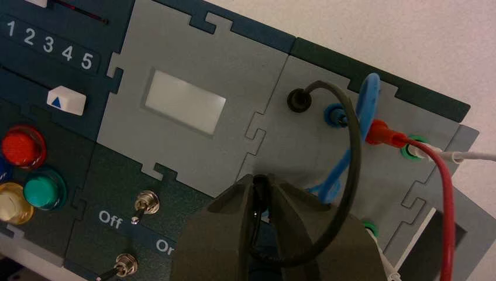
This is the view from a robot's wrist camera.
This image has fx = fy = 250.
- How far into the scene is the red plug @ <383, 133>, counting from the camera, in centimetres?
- 12.6 centimetres
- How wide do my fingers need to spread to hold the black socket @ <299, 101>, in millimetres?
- 14 millimetres
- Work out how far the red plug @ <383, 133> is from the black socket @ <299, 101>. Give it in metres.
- 0.046 metres
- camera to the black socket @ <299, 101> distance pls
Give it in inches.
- 5.6 inches
